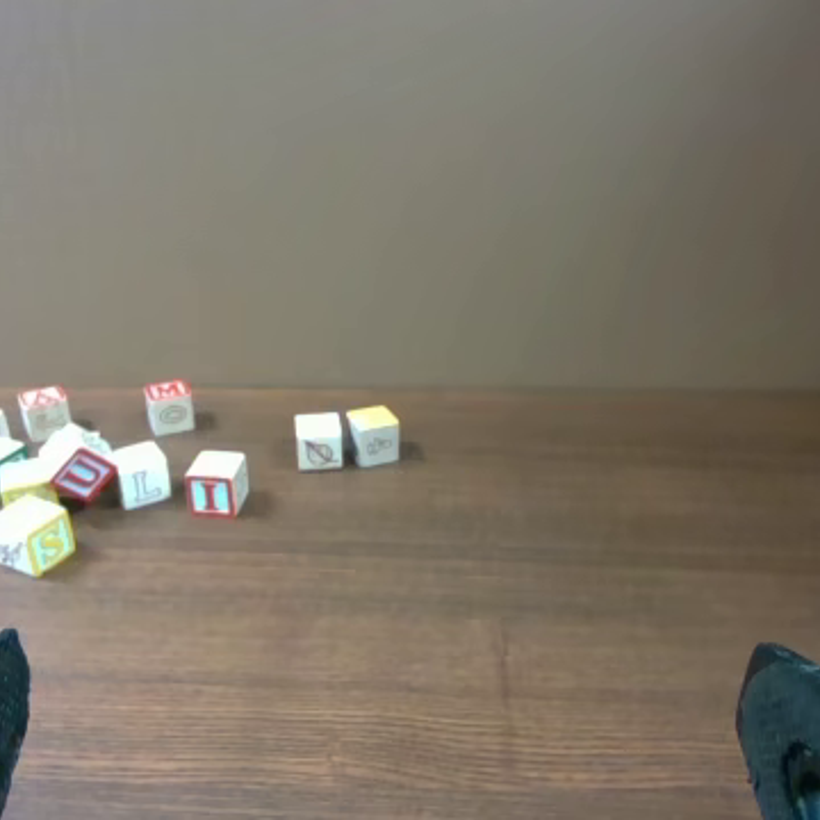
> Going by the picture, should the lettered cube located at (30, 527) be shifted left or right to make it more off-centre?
left
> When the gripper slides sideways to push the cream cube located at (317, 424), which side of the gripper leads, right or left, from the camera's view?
left
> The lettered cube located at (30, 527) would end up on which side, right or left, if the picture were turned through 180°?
right
